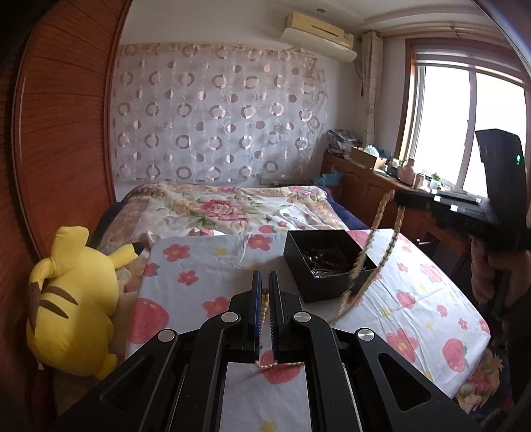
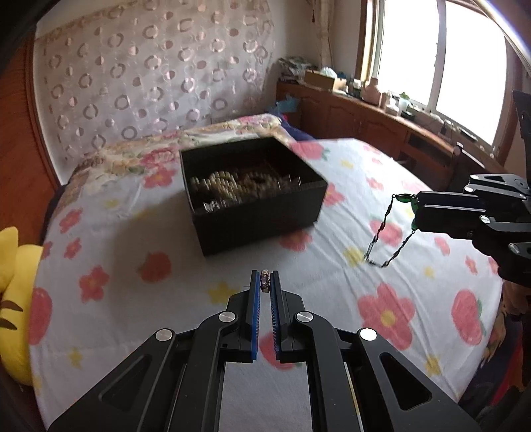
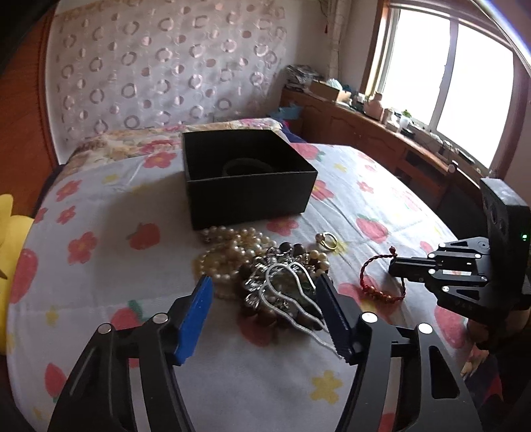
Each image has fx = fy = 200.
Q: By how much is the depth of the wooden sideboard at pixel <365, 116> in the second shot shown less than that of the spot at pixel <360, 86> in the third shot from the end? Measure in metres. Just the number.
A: 0.73
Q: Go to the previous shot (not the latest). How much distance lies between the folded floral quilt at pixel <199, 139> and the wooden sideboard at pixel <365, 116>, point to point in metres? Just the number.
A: 1.15
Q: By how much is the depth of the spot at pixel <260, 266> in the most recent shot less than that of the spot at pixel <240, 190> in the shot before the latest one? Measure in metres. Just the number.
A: 0.08
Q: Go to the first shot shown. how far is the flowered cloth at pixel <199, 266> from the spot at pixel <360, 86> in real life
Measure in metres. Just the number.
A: 2.76
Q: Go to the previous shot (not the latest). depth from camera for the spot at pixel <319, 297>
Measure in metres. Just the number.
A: 0.16
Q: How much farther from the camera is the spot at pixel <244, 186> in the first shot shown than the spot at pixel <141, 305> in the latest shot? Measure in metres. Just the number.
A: 2.10
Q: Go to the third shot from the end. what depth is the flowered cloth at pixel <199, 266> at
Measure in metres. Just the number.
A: 0.34
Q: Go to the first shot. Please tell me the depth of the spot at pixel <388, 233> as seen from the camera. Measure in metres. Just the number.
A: 0.54
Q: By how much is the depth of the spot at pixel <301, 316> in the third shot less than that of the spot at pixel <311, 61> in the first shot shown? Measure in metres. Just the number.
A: 1.53
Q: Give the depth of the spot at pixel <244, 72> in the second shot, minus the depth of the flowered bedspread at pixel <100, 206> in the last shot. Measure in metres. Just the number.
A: 1.42
